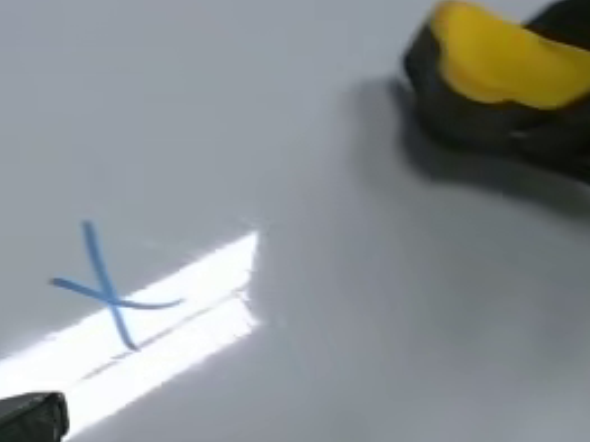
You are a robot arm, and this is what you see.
From where the picture was taken, the spot at pixel (140, 402) is about 18 centimeters away.
The whiteboard located at (241, 256) has a depth from the camera of 20 centimeters.
Measured point to point, the spot at pixel (308, 384) and the whiteboard located at (241, 256) are 3 centimeters apart.
Checking the spot at pixel (308, 384) against the spot at pixel (528, 28), the farther from the camera turns out to be the spot at pixel (528, 28).
In this image, the depth of the spot at pixel (364, 261) is roughly 22 centimeters.
